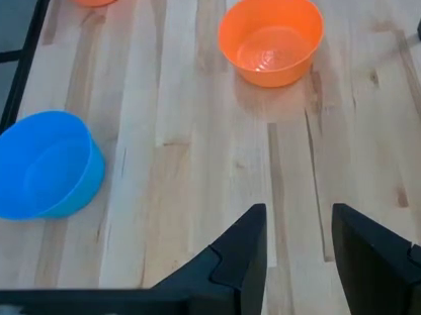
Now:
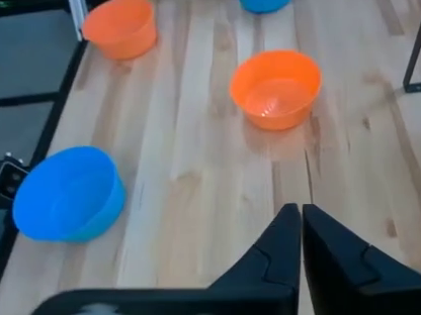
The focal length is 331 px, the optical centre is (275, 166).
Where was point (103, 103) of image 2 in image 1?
[76, 59]
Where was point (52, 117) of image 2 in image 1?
[17, 77]
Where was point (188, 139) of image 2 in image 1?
[173, 99]
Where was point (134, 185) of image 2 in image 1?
[114, 152]
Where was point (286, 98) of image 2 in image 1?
[283, 49]
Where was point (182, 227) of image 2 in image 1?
[170, 199]
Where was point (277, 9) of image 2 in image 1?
out of view
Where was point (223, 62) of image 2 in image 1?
[209, 7]
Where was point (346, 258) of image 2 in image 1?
on the gripper
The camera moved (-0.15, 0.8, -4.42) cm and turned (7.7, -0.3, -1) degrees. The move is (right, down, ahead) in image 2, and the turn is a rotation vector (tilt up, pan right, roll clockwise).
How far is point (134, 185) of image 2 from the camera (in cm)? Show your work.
Match in image 1: (114, 152)
Lens distortion: small
Without the rotation = (114, 152) rotated by (-7.7, 0.3, 1) degrees = (116, 194)
Disparity in x = 116 - 134 = -18 px
Pixels from centre = 116 - 275 = -159 px
Depth = (focal length * move right - pixels from centre * move ahead) / disparity = (331 * (-0.15) - (-159) * (-4.42)) / (-18) = (-49.65 - 702.78) / (-18) = -752.43 / (-18) = 41.8 cm
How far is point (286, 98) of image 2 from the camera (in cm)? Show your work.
Match in image 1: (283, 49)
Lens distortion: small
Without the rotation = (283, 49) rotated by (-7.7, 0.3, 1) degrees = (286, 97)
Disparity in y = 97 - 98 = -1 px, too small to triangulate
Depth: about 46.1 cm
